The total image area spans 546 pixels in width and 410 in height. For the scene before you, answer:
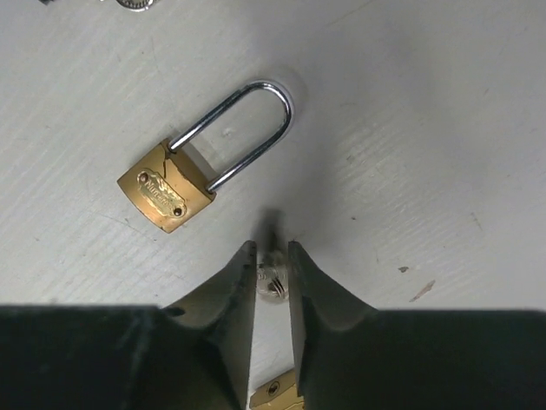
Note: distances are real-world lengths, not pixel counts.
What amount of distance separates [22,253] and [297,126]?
146mm

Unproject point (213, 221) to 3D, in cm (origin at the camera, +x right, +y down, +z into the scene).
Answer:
(-2.6, 0.7, 14.8)

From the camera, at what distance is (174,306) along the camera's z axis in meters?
0.077

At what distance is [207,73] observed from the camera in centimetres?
12.2

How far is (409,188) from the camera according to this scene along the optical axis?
13.5cm

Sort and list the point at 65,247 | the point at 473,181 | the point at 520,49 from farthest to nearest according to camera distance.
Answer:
the point at 65,247 > the point at 473,181 > the point at 520,49

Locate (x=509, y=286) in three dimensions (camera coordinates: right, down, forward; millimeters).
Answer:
(108, 37, 152)

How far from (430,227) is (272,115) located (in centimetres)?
8.1

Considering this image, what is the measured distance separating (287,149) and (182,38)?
0.177ft

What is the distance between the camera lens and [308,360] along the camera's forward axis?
69 millimetres

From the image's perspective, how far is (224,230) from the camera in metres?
0.150

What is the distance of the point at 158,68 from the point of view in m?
0.122

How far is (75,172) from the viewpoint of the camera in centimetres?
14.2

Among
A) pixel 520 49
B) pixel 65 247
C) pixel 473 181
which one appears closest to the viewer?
pixel 520 49

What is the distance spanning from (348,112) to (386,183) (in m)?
0.033

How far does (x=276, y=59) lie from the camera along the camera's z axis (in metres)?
0.118

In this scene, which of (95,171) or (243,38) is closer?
(243,38)

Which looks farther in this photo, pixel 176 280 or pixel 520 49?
pixel 176 280

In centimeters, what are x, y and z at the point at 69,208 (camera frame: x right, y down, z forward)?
(-9.1, 0.2, 15.1)

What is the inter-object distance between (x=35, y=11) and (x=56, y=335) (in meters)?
0.131

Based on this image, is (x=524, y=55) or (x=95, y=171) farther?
(x=95, y=171)

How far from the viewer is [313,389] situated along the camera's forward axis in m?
0.071

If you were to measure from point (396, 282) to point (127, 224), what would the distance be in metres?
0.126
